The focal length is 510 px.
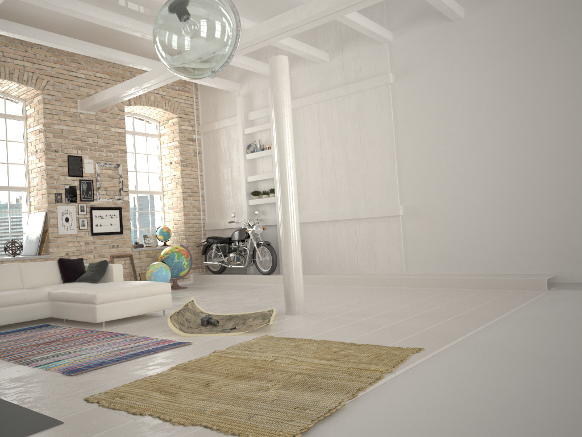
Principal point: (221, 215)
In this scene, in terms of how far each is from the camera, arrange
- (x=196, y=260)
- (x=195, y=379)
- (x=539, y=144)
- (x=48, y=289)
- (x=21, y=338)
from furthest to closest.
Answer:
(x=196, y=260), (x=539, y=144), (x=48, y=289), (x=21, y=338), (x=195, y=379)

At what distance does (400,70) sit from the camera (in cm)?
851

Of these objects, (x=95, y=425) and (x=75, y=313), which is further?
(x=75, y=313)

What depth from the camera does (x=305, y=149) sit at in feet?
32.1

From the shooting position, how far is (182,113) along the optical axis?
1137cm

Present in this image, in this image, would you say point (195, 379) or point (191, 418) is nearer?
point (191, 418)

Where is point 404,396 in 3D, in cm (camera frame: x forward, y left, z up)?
(295, -107, -105)

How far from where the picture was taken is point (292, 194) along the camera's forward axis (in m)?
6.03

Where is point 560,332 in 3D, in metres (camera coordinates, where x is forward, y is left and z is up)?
(4.34, -2.91, -1.00)

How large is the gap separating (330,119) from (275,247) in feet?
9.03

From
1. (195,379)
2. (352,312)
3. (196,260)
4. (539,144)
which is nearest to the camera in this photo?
(195,379)

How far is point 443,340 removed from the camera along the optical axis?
421cm

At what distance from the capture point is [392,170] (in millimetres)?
8599

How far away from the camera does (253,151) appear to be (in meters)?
10.6

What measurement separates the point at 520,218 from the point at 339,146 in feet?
10.5

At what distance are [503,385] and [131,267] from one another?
7840mm

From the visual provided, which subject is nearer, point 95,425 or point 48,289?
point 95,425

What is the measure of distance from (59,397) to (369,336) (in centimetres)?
269

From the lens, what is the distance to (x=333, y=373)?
342 cm

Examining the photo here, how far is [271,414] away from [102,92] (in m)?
7.39

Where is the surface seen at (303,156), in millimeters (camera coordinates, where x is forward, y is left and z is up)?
(9837, -1593, 1147)

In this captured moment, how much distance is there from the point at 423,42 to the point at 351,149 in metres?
2.07

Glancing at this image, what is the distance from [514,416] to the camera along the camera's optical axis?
2555 millimetres
